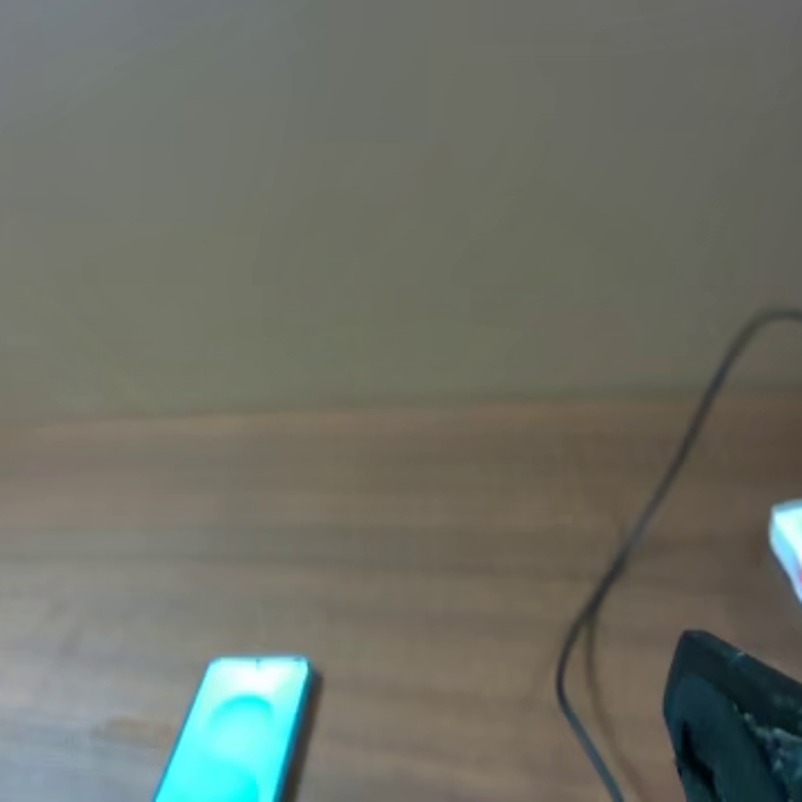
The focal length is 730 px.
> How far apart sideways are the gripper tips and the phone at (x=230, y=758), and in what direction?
left 5 centimetres
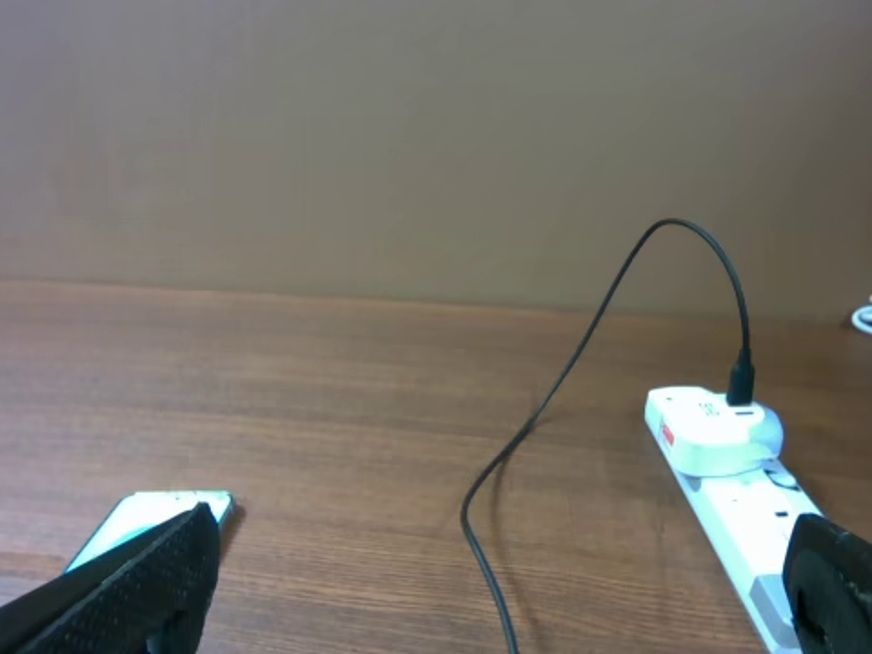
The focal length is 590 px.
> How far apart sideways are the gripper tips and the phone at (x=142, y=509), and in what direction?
left 21 centimetres
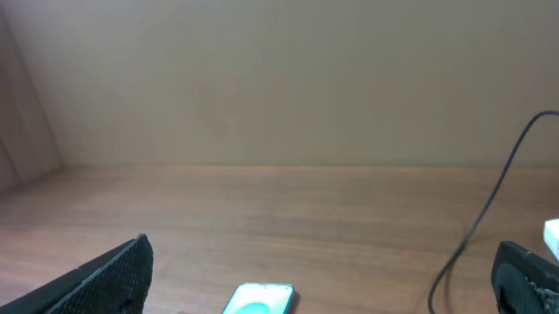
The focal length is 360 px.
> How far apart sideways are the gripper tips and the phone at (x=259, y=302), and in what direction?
left 7 centimetres
